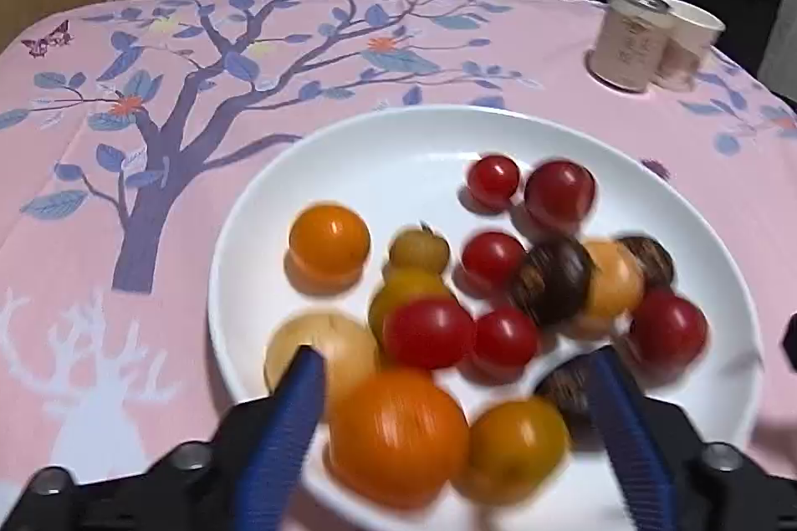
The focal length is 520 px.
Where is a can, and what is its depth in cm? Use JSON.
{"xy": [630, 42], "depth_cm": 43.3}
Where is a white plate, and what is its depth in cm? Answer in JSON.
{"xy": [380, 163], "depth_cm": 28.8}
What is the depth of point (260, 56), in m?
0.401
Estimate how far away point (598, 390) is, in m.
0.111
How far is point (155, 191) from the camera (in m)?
0.264
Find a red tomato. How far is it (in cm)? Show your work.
Position in the image: (430, 332)
Opposite edges: (382, 334), (474, 334)
Apparent size = 474 − 382 = 92 px
Real size ≈ 3.3 cm
Distance = focal length × real size ÷ apparent size = 520 × 3.3 ÷ 92 = 18.7 cm
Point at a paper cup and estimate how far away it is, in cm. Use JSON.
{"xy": [689, 46], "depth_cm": 45.4}
